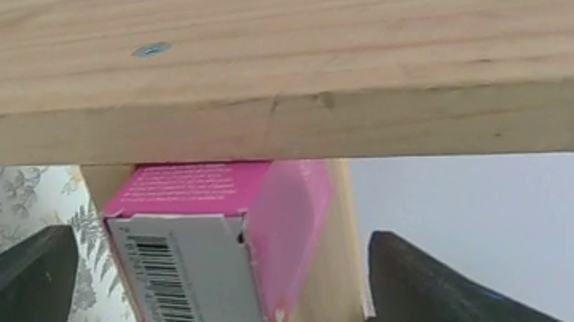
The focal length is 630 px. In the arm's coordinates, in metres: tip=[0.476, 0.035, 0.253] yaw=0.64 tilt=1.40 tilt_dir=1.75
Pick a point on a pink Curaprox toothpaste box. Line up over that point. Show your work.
Pink Curaprox toothpaste box: at (214, 241)
Spot straight below the gripper: (219, 242)
Error right in the picture ≈ -0.028 m
Error up in the picture ≈ -0.002 m
Picture right, in the arm's axes = (cos(yaw), sin(yaw)) = (cos(0.64), sin(0.64)) = (0.802, 0.597)
Picture up, in the arm's axes = (-sin(yaw), cos(yaw)) = (-0.597, 0.802)
Move = error right × picture right + error up × picture up = -0.028 × (0.802, 0.597) + (-0.002) × (-0.597, 0.802) = (-0.021, -0.018) m
New position = tip + move = (0.476, 0.035) + (-0.021, -0.018) = (0.455, 0.017) m
Length of the move = √((-0.021)² + (-0.018)²) = 0.028 m
Lined up to begin with (within 0.02 m)? 0.028 ≥ 0.02, so no
